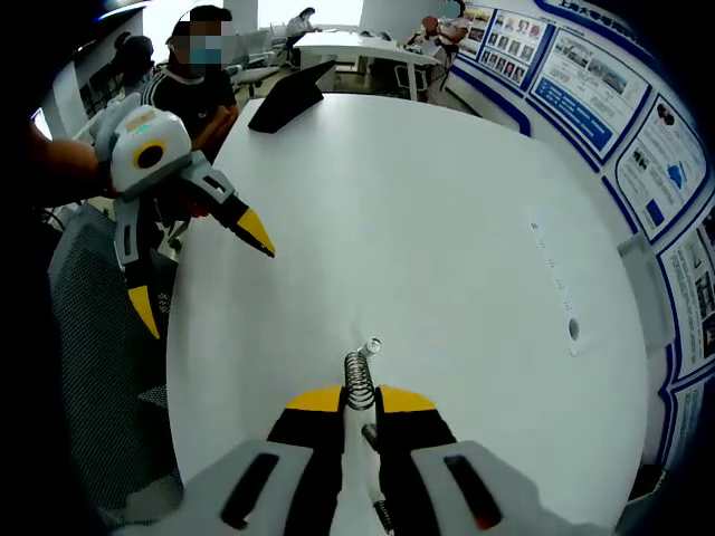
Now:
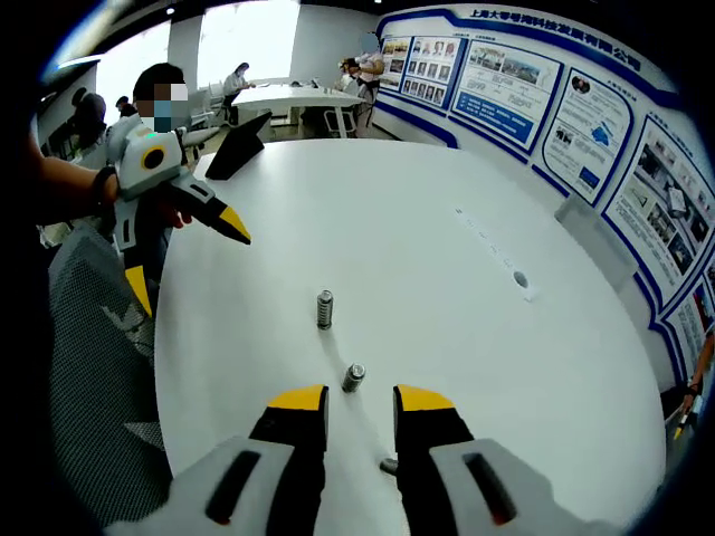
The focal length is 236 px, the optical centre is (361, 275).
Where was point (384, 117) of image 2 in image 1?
[459, 84]
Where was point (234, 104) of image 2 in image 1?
[296, 46]
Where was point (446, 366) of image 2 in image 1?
[471, 424]
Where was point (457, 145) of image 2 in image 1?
[530, 131]
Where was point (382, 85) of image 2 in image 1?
[460, 51]
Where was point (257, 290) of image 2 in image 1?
[286, 297]
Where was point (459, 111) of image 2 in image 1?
[538, 96]
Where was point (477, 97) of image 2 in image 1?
[559, 88]
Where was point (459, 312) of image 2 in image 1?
[506, 362]
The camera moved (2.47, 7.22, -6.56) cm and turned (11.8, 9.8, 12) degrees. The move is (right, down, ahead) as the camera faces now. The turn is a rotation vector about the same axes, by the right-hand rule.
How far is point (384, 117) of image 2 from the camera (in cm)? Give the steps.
Match in image 1: (459, 84)
Lens distortion: too large to triangulate
Depth ~ 320.8 cm
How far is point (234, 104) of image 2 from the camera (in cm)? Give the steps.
Match in image 1: (296, 46)
Lens distortion: too large to triangulate
Depth ~ 129.2 cm
